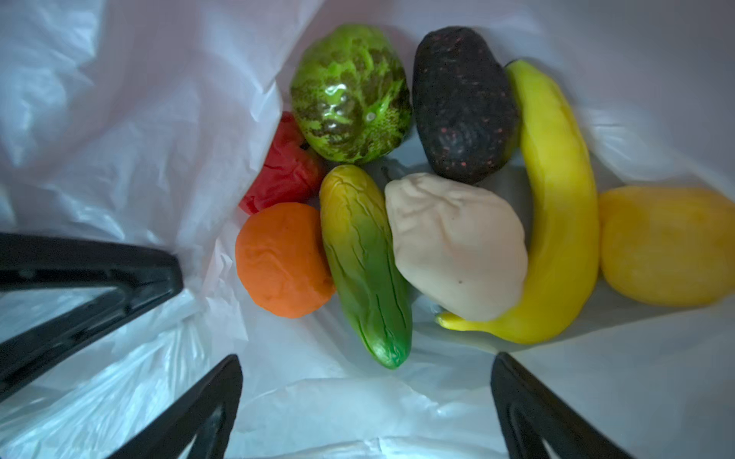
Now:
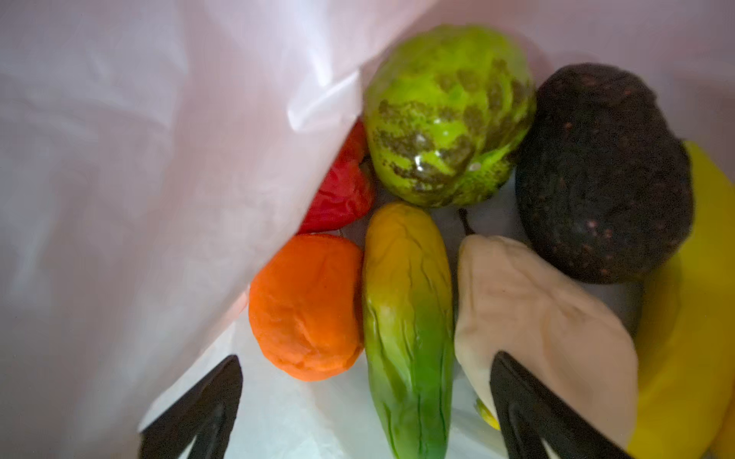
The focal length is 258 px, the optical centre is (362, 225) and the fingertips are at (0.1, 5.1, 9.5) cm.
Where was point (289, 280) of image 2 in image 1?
[260, 231]
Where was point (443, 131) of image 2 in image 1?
[331, 93]
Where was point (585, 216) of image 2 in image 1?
[439, 126]
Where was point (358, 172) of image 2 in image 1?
[299, 150]
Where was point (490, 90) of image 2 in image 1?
[354, 59]
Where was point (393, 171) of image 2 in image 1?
[313, 135]
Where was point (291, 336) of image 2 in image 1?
[267, 270]
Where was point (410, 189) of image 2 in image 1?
[328, 144]
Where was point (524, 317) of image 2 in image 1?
[428, 222]
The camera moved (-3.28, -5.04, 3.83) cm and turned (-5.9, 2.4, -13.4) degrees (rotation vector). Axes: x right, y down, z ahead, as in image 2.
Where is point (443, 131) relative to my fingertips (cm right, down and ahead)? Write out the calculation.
Match in image 1: (331, 93)
Lens distortion: small
With the camera's turn undone = (331, 93) rotated by (5.9, -2.4, 13.4) degrees = (355, 52)
Shift in x = 355 - 443 = -88 px
Pixels from centre = 355 - 362 = -7 px
Depth = (focal length * move right - pixels from centre * move ahead) / shift = (258 * (-3.28) - (-7) * 3.83) / (-88) = (-846.24 - (-26.81)) / (-88) = -819.43 / (-88) = 9.3 cm
Right of the camera ~ 2.9 cm
Down from the camera ~ -3.2 cm
From the fingertips = (right, down, depth) - fingertips = (2.9, -3.2, 9.3) - (0.1, 5.1, 9.5) = (2.8, -8.3, -0.2) cm
Would the fingertips close on that exact spot? no
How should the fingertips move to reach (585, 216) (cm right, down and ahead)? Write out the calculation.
Match in image 1: (439, 126)
Lens distortion: small
With the camera's turn undone = (439, 126) rotated by (5.9, -2.4, 13.4) degrees = (455, 116)
Shift in x = 455 - 585 = -130 px
Pixels from centre = 455 - 362 = 93 px
Depth = (focal length * move right - pixels from centre * move ahead) / shift = (258 * (-3.28) - 93 * 3.83) / (-130) = (-846.24 - 356.19) / (-130) = -1202.43 / (-130) = 9.2 cm
Right of the camera = (x - centre x) * depth / focal length = (585 - 362) * 9.2 / 258 = 8.0 cm
Down from the camera = (y - centre y) * depth / focal length = (216 - 225) * 9.2 / 258 = -0.3 cm
From the fingertips = (right, down, depth) - fingertips = (8.0, -0.3, 9.2) - (0.1, 5.1, 9.5) = (7.9, -5.4, -0.3) cm
Would the fingertips close on that exact spot? no
